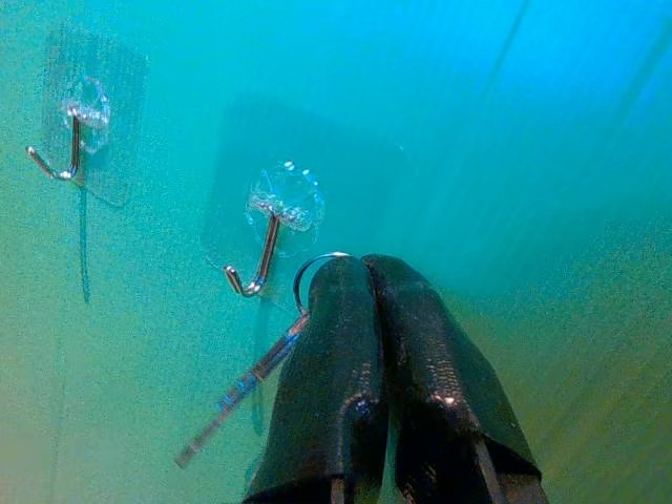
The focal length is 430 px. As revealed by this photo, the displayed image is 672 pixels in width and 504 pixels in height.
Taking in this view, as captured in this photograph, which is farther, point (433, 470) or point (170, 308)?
point (170, 308)

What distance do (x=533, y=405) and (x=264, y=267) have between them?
8.1cm

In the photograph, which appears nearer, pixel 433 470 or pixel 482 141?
pixel 433 470

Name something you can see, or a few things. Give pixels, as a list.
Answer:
- key ring (296, 284)
- key blade (236, 399)

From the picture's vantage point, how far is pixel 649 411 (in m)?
0.091

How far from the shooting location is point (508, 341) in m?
0.100

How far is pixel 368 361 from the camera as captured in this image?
0.064 meters

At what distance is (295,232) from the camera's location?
0.394 ft

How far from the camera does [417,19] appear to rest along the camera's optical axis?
0.094 m

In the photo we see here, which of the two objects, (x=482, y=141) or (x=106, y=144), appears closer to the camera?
(x=482, y=141)

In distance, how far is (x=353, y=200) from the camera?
0.360ft

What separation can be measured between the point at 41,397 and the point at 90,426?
0.041m

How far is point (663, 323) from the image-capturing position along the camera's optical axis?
3.42 inches

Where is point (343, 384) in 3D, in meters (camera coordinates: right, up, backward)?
(0.001, -0.020, -0.060)

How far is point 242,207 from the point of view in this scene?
0.419 feet

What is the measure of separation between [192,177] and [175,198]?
0.011m

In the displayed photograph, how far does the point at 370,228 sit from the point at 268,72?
5.0 centimetres

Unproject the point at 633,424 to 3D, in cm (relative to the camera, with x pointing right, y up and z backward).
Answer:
(6.6, -3.9, -9.3)
